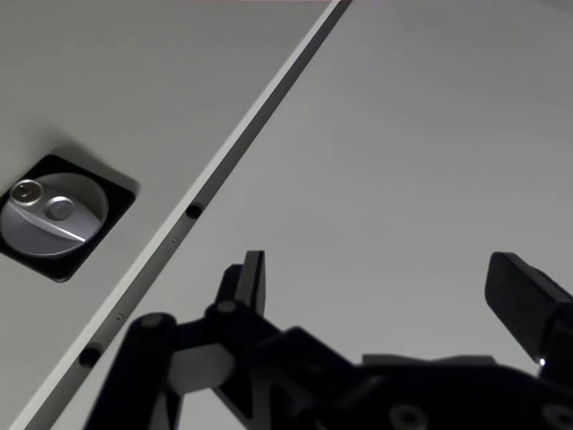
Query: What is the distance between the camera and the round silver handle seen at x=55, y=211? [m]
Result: Close to 0.329 m.
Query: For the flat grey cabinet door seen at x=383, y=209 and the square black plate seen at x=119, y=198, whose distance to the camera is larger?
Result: The flat grey cabinet door is more distant.
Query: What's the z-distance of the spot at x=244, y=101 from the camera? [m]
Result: Close to 0.445 m.
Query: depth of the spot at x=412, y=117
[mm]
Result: Its depth is about 488 mm.
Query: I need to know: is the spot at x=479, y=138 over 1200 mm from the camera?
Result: no
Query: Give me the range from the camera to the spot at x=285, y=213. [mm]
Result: Roughly 391 mm.
